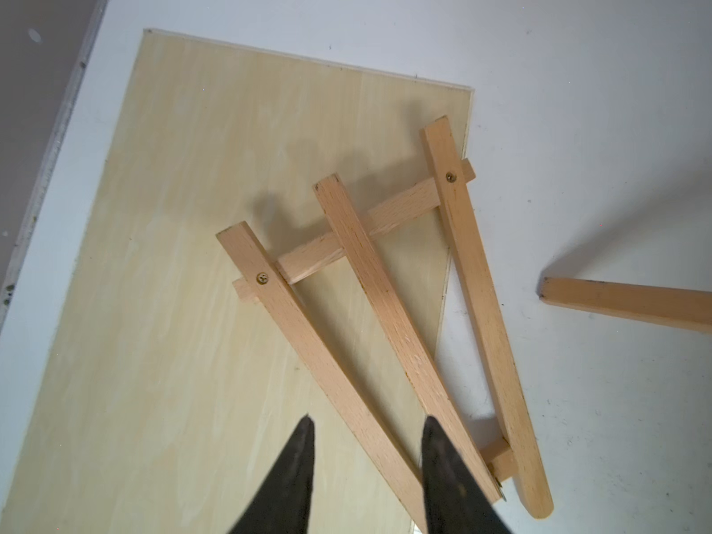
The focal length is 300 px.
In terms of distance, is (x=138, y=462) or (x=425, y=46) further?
(x=425, y=46)

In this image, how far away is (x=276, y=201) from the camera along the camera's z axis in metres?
0.252

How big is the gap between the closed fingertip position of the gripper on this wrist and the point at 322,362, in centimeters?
10.9

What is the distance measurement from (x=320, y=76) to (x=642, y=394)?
36.3cm

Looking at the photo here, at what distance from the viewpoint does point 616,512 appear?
223 mm

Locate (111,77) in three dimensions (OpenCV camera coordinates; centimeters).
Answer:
(-21.8, -15.9, 27.2)

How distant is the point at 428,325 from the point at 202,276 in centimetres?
18.4

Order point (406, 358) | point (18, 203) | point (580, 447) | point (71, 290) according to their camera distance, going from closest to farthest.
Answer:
point (406, 358) → point (580, 447) → point (71, 290) → point (18, 203)

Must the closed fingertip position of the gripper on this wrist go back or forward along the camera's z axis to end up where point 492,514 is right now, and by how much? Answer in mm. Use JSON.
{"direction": "back", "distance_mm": 34}

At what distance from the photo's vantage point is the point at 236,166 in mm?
257

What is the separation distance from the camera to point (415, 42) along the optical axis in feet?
0.883

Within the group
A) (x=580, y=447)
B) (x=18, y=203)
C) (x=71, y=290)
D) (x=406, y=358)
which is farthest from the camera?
(x=18, y=203)

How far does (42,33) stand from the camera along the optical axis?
0.295 meters

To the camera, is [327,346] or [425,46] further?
[425,46]

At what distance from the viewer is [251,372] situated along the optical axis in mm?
236

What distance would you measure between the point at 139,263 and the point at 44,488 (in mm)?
166

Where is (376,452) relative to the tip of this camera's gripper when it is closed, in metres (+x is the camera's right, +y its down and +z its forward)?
(0.011, 0.068, 0.107)

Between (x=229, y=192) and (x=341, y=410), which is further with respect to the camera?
(x=229, y=192)

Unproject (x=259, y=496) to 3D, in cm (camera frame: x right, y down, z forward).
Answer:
(-2.1, 4.7, 6.7)

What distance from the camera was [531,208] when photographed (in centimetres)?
24.9

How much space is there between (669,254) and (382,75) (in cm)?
28.2

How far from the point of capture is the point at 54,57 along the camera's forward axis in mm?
309

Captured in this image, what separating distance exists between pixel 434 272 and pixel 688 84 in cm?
28.6

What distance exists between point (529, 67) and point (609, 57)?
0.076 m

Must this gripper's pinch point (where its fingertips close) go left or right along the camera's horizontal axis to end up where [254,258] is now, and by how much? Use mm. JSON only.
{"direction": "left", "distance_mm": 70}

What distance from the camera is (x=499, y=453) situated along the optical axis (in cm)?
21.4

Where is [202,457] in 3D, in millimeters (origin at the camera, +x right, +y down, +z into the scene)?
(-114, 133, 230)
